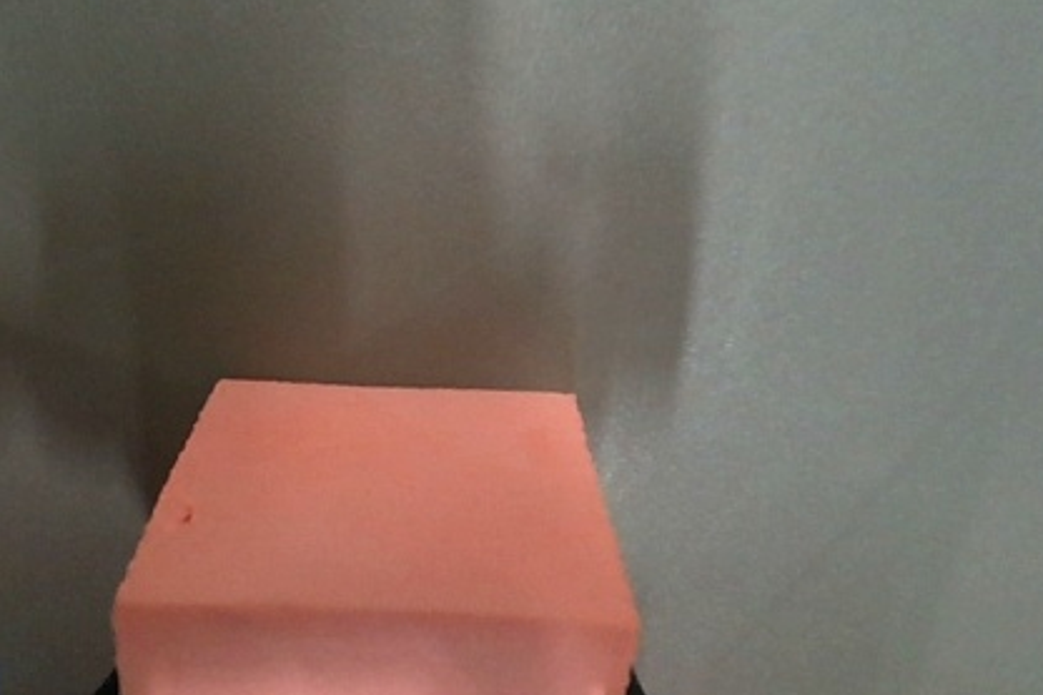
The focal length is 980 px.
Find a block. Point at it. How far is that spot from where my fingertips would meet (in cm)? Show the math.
Where the fingertips would meet: pixel (383, 689), depth ≈ 16.4 cm
Block: pixel (377, 610), depth ≈ 10.9 cm
Ahead = object depth - fingertip depth = 10.9 - 16.4 = -5.5 cm
Right of the fingertips ≈ 0.3 cm
Down from the fingertips ≈ -3.0 cm
Straight-line distance = √(ahead² + right² + down²) = √((-5.5)² + 0.3² + (-3.0)²) = 6.3 cm
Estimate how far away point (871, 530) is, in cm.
17.6
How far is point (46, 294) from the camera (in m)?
0.160
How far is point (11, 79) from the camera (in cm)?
14.7
